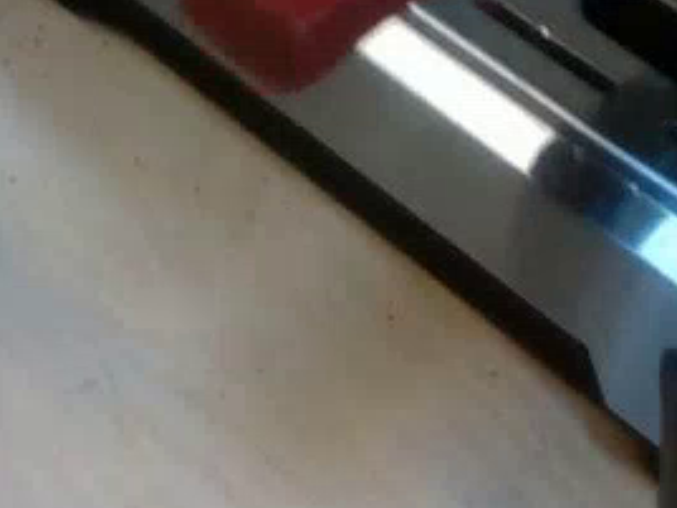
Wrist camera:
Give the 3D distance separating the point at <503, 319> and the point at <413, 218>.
Approx. 3.3 cm
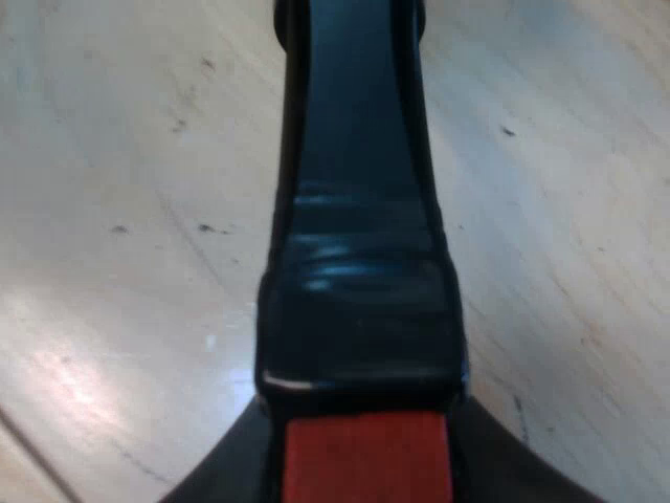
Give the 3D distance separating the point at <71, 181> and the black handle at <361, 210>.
Approx. 16.1 cm
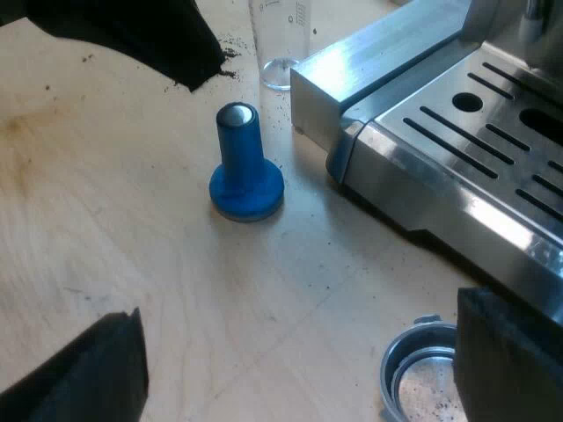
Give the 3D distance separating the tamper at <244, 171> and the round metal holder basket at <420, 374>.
Approx. 15.8 cm
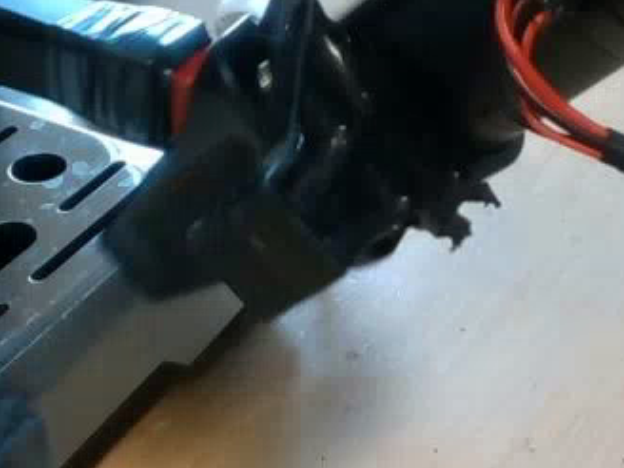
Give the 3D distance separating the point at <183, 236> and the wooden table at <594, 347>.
Approx. 20.4 cm
